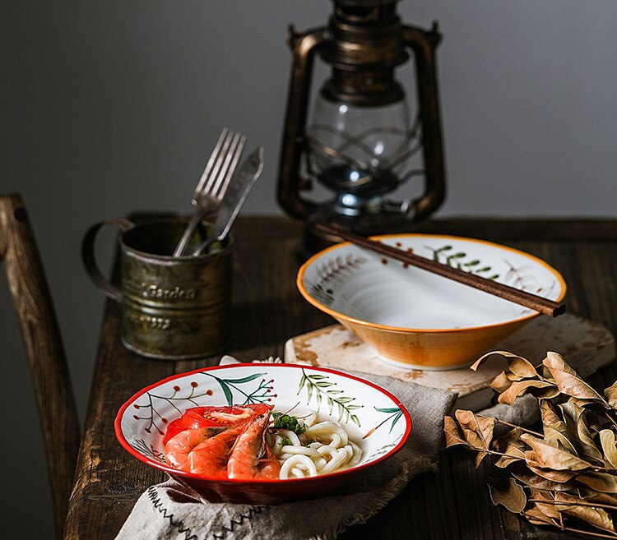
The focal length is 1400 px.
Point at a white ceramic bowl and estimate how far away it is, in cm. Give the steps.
Pixel: (285, 395)
Edge pixels: (115, 422), (409, 420)
Size in the image = √((409 - 115)² + (422 - 420)²) = 294 px
Real size ≈ 20.2 cm
Depth = focal length · real size / size in the image = 1400 · 20.2 / 294 = 96.2 cm
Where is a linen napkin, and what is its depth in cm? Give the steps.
Pixel: (323, 511)
Edge pixels: (116, 537), (534, 406)
Size in the image = √((534 - 116)² + (537 - 406)²) = 438 px
Real size ≈ 28.5 cm
Depth = focal length · real size / size in the image = 1400 · 28.5 / 438 = 91.1 cm
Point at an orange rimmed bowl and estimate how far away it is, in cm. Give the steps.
Pixel: (425, 297)
Edge pixels: (299, 290), (559, 300)
Size in the image = √((559 - 299)² + (300 - 290)²) = 260 px
Real size ≈ 21.8 cm
Depth = focal length · real size / size in the image = 1400 · 21.8 / 260 = 117.4 cm
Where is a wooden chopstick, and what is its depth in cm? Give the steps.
Pixel: (452, 273)
Edge pixels: (316, 226), (563, 312)
Size in the image = √((563 - 316)² + (312 - 226)²) = 262 px
Real size ≈ 20.6 cm
Depth = focal length · real size / size in the image = 1400 · 20.6 / 262 = 110.1 cm
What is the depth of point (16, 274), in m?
1.19
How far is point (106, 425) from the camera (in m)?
1.05
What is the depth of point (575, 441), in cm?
92.1
